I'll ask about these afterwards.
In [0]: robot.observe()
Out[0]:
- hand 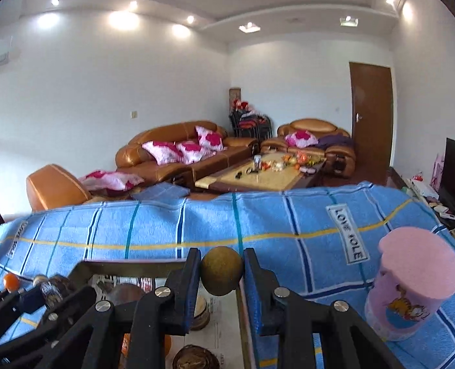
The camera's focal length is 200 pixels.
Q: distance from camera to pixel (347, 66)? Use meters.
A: 2.86 m.
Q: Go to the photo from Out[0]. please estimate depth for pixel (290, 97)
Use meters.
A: 3.66 m.
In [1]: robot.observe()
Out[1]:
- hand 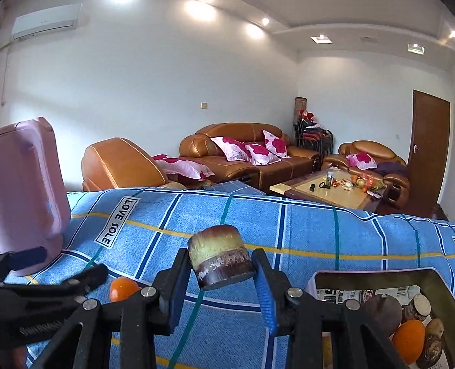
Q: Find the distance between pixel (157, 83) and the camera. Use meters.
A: 2.04 m.
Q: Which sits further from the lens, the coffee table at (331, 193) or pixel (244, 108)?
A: Pixel (244, 108).
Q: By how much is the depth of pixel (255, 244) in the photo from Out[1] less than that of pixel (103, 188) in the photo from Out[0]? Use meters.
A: 0.96 m.
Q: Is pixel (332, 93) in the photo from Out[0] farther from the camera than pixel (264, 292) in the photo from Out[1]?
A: Yes.
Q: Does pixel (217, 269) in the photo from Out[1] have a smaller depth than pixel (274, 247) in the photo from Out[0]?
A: Yes.
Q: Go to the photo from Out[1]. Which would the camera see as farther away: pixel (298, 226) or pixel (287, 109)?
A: Pixel (287, 109).
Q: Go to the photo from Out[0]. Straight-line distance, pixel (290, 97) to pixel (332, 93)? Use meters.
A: 0.86 m.
